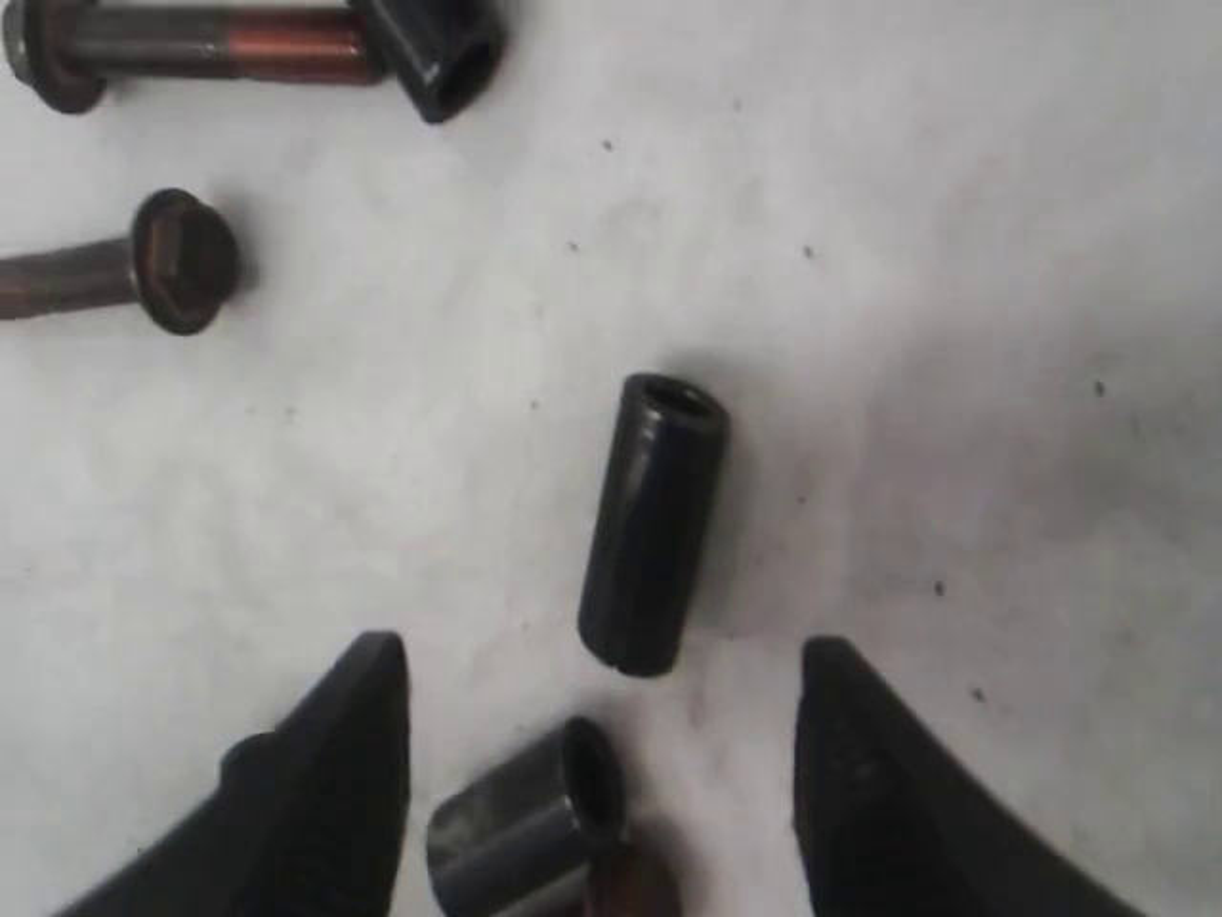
- Edge to edge, how wide is the black sleeve located at [653, 522], in inches? Reply in plain English.
- Probably around 0.6 in.
- Length of the black sleeve located at [653, 522] (longest side), in inches? Reply in plain English.
- Maybe 1.8 in.
